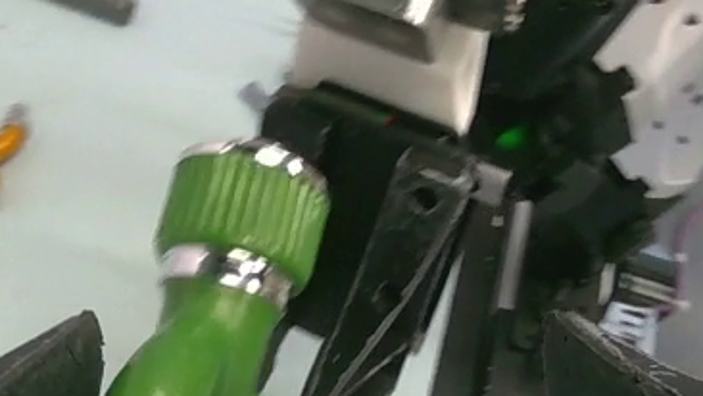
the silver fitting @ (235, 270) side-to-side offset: left 0.8 inches
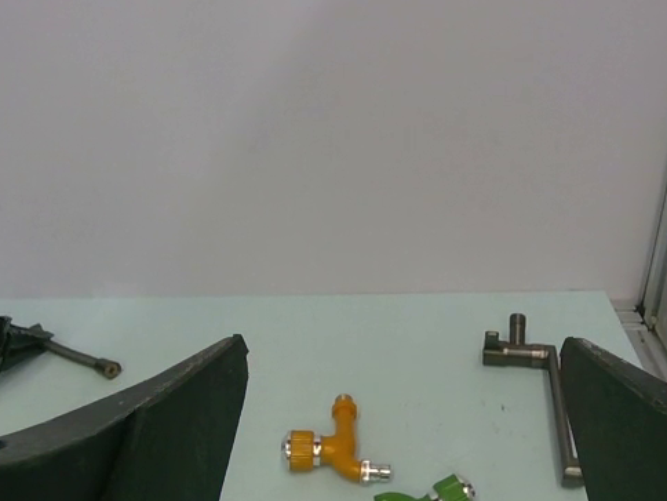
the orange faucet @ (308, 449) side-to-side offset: left 3.7 inches
